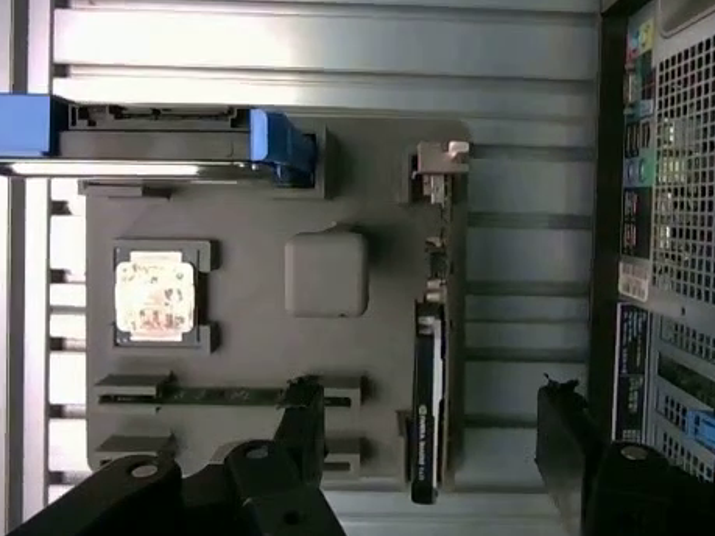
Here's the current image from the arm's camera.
### How wide is the processor chip at x=154, y=282 from the gripper's point of view? Give it in inches.
about 1.7 inches

### What's the depth of the processor chip at x=154, y=282 in this frame? Give it in inches.
about 13.2 inches

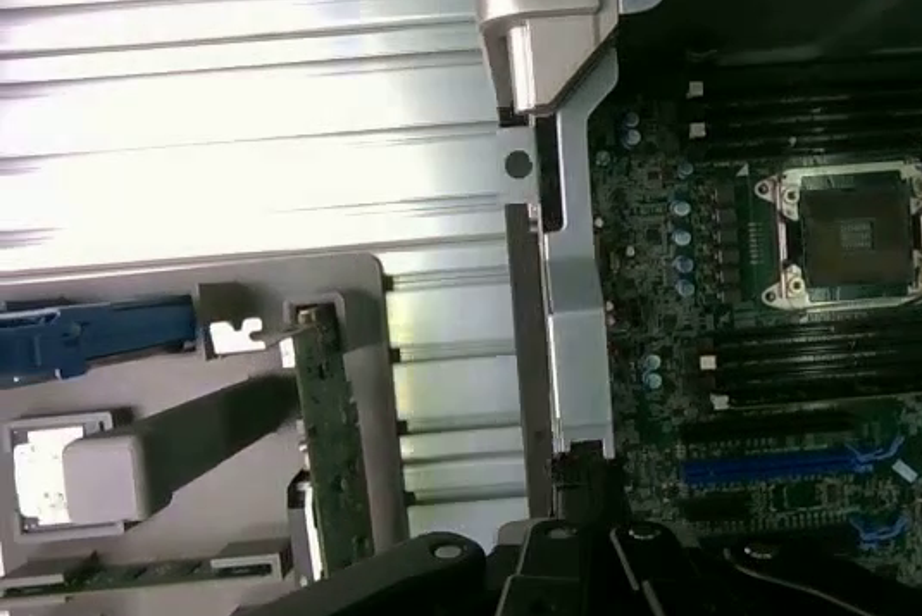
### What's the depth of the processor chip at x=855, y=230 in this frame? Give it in inches.
about 13.8 inches

